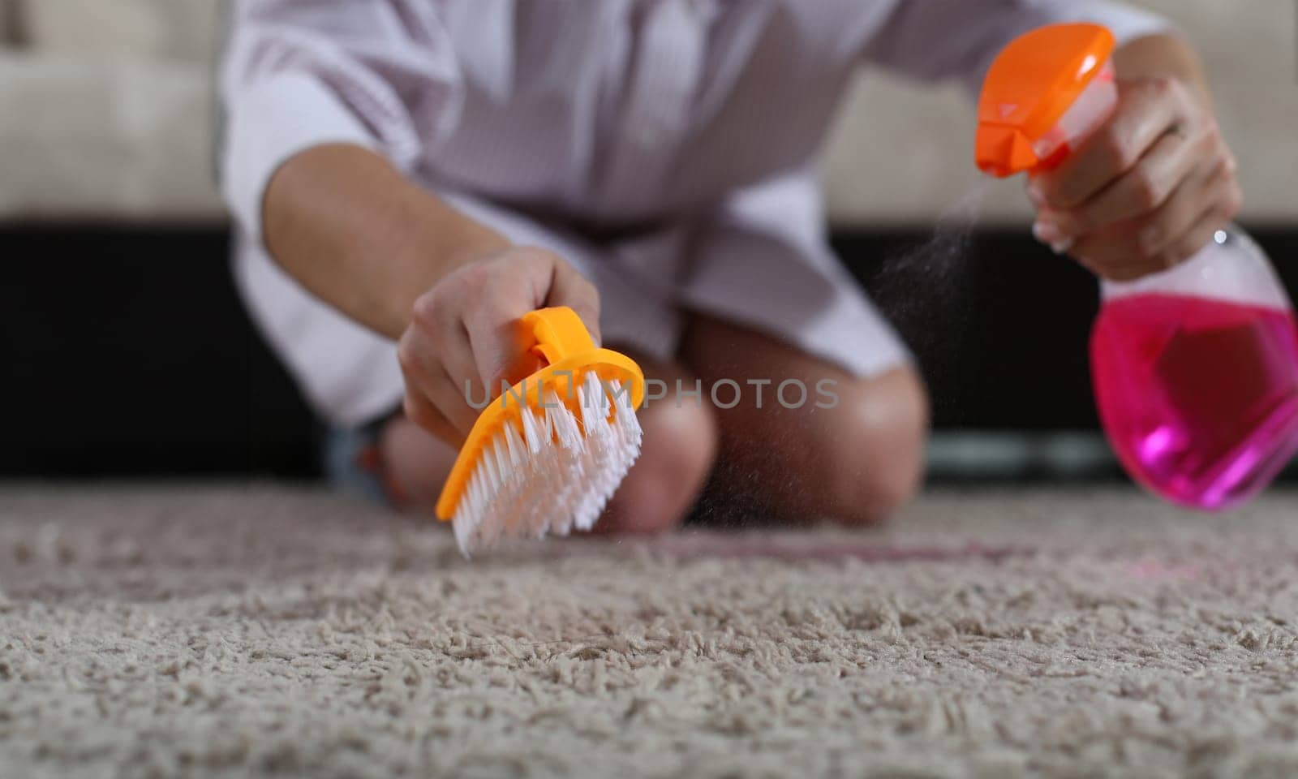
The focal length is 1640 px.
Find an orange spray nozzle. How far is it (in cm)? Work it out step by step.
Location: (1035, 92)
Edge pixels: (979, 168), (1087, 25)
Size in the image = √((1087 − 979)² + (168 − 25)²) = 179 px
Real size ≈ 8.0 cm
Distance from the camera = focal length × real size / size in the image = 1640 × 8.0 / 179 = 73.3 cm
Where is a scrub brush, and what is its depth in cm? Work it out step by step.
Location: (547, 441)
Edge pixels: (466, 556), (607, 350)
Size in the image = √((607 − 466)² + (556 − 350)²) = 250 px
Real size ≈ 10.0 cm
Distance from the camera = focal length × real size / size in the image = 1640 × 10.0 / 250 = 65.6 cm
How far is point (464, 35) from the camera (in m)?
0.992
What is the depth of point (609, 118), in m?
1.051
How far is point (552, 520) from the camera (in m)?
0.723
